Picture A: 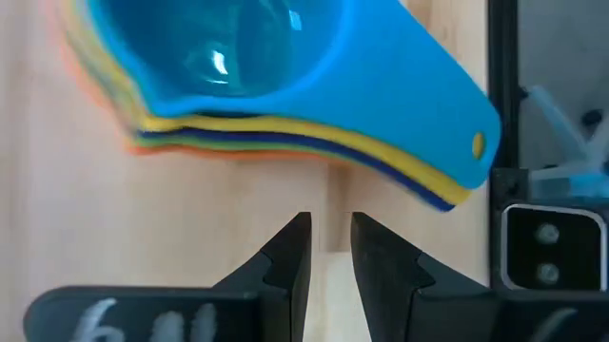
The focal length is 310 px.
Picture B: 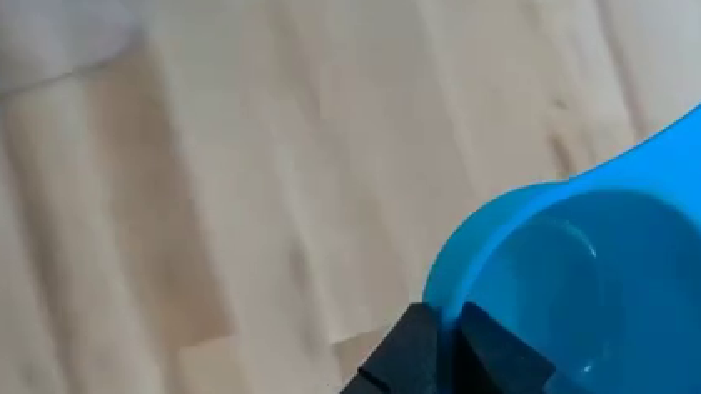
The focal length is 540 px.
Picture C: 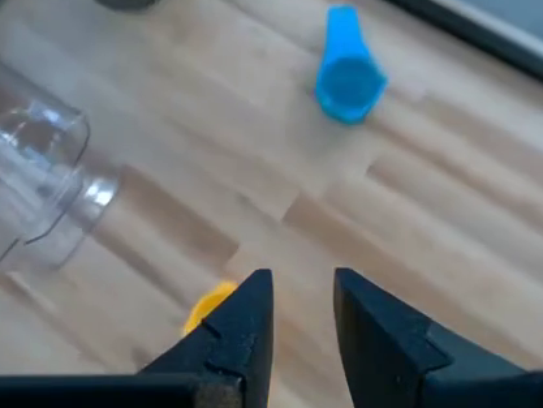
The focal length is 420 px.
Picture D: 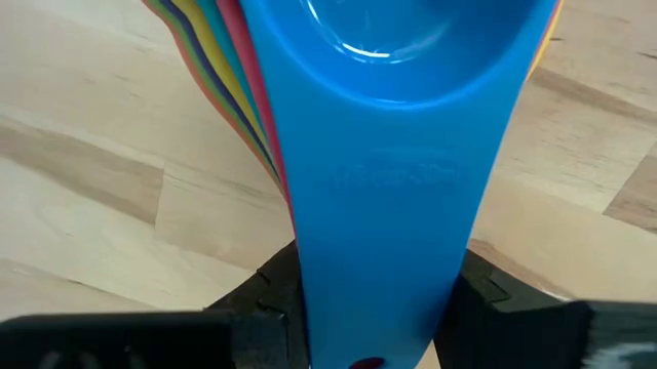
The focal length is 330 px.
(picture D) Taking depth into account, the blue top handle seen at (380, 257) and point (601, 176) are 124 mm apart.
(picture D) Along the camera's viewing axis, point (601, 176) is 139 mm out.
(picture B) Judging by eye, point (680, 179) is 102 mm from the camera.
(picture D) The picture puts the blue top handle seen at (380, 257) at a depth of 71 mm.
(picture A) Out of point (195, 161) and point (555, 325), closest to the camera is point (555, 325).
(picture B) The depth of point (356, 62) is 279 mm.
